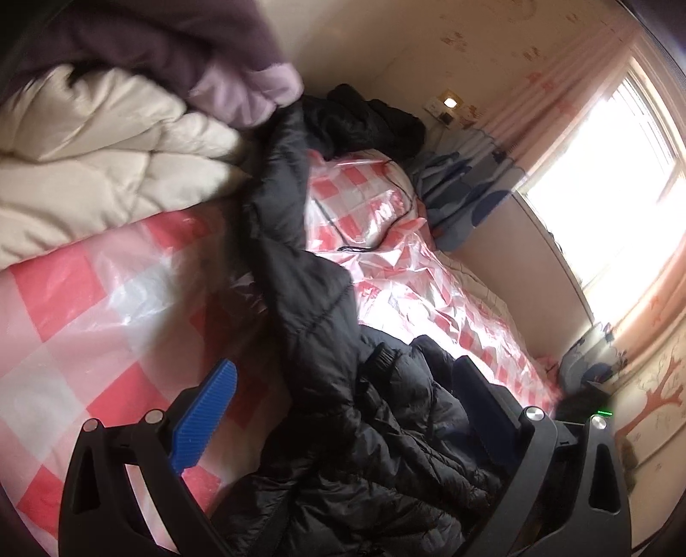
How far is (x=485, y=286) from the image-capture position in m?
1.046

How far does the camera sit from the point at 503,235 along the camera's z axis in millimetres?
1014

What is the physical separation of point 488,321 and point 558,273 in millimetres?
505

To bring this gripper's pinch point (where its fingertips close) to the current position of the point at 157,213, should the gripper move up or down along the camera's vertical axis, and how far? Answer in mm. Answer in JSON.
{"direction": "up", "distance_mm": 88}

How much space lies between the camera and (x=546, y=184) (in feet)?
3.008

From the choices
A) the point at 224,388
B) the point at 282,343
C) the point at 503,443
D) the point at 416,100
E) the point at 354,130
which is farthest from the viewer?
the point at 416,100

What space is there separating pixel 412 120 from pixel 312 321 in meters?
1.004

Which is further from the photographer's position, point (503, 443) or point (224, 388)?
point (224, 388)

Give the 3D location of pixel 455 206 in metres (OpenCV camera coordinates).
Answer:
(0.450, -0.332, 0.968)

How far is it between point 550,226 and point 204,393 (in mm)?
1443

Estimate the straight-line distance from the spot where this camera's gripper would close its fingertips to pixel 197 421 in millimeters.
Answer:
79

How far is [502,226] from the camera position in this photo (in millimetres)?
1006

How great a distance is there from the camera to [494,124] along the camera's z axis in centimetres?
76.0

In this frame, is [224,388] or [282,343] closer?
[224,388]

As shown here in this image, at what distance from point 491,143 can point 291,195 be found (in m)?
0.971

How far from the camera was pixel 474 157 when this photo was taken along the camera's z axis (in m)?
0.853

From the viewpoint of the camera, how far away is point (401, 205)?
781 mm

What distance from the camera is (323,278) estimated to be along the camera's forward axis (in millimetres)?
206

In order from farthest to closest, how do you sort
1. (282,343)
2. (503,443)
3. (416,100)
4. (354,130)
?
(416,100), (354,130), (282,343), (503,443)

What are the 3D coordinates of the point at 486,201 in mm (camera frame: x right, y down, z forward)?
(564, -347, 896)

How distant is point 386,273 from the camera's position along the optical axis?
0.620 meters

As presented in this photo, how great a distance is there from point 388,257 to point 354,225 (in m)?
0.119

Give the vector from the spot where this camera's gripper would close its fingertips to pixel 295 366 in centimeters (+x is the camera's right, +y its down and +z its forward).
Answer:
(-3.4, 2.1, 4.8)

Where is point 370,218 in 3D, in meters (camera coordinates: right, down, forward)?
(0.070, -0.189, 0.696)

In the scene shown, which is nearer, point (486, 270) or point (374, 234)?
point (374, 234)

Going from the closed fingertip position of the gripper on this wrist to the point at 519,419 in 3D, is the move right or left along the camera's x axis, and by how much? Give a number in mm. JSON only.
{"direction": "right", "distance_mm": 56}

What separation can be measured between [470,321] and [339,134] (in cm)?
68.2
